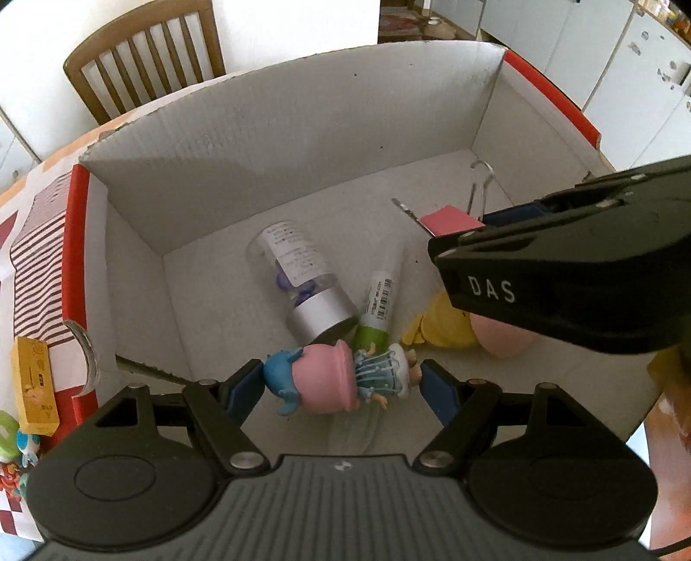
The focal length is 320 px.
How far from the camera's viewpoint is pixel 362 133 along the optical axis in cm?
20.0

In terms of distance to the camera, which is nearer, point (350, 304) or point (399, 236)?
point (350, 304)

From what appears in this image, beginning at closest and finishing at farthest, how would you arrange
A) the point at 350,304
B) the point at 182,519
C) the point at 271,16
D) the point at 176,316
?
the point at 182,519 → the point at 350,304 → the point at 176,316 → the point at 271,16

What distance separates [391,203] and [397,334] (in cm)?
9.7

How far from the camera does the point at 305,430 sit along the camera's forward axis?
0.171 meters

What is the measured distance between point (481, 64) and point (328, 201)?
0.505 feet

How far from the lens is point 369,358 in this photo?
0.487 feet

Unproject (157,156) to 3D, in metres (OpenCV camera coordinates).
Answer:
(-0.100, -0.072, 0.146)

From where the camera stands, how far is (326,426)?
17.2cm

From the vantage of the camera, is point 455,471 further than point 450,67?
No

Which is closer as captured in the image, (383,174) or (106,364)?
(106,364)

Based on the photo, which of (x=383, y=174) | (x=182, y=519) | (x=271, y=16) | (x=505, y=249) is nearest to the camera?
(x=182, y=519)

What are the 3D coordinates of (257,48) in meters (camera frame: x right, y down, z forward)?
(-0.267, -0.760, 0.795)

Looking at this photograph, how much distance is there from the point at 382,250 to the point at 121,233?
167 millimetres

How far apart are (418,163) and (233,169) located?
0.145 metres

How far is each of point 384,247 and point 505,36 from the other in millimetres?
2278

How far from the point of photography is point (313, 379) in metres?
0.133

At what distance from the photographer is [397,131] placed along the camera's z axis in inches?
8.22

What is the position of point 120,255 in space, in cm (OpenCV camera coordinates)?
(-12.0, -1.7, 14.5)

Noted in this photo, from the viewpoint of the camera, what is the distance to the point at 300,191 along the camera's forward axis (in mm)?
225

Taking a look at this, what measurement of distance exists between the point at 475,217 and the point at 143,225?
23.6cm

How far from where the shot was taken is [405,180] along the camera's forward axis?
9.35 inches

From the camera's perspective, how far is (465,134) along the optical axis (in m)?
0.233
